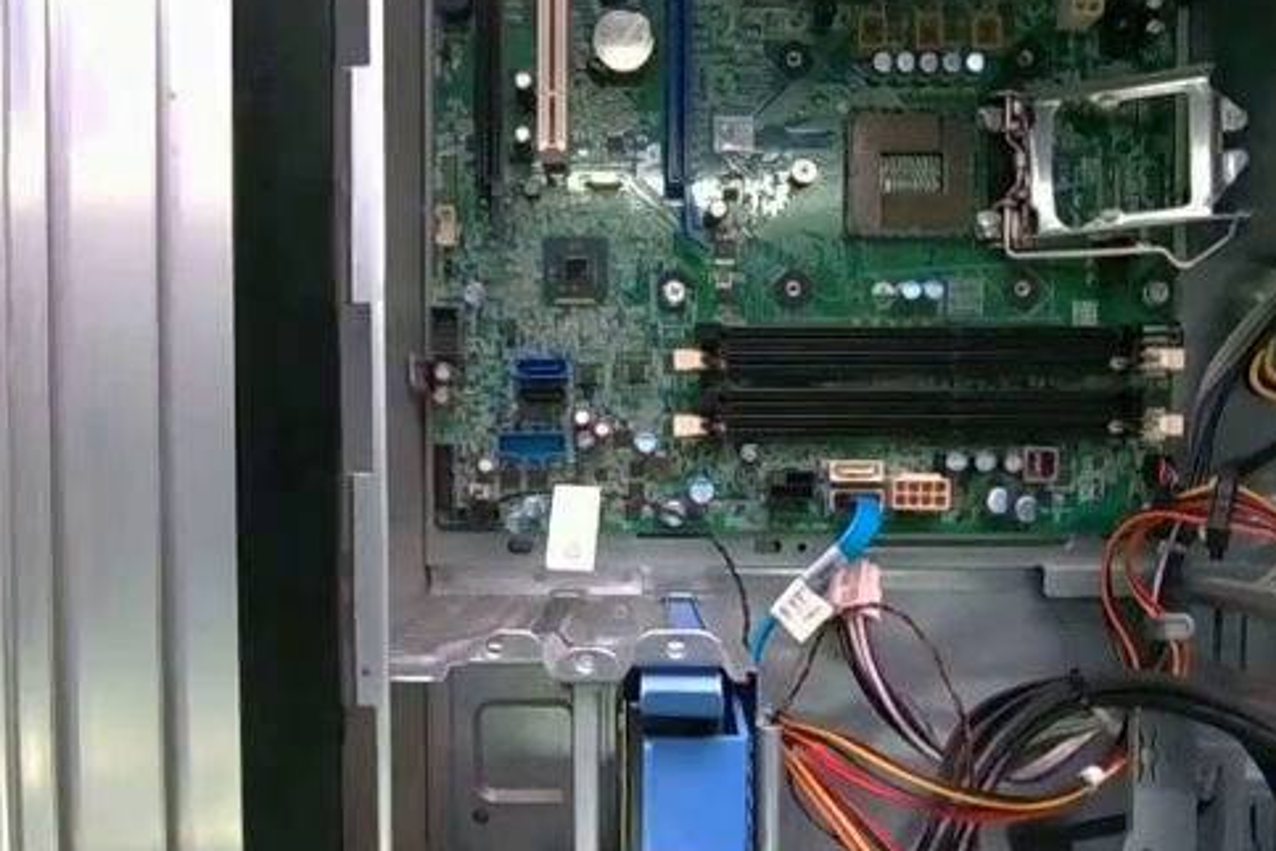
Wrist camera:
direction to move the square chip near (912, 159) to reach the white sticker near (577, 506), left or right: left
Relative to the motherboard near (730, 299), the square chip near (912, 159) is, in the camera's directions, 6.0 centimetres to the right, 4.6 centimetres up and 0.2 centimetres back.
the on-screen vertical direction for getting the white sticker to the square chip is up
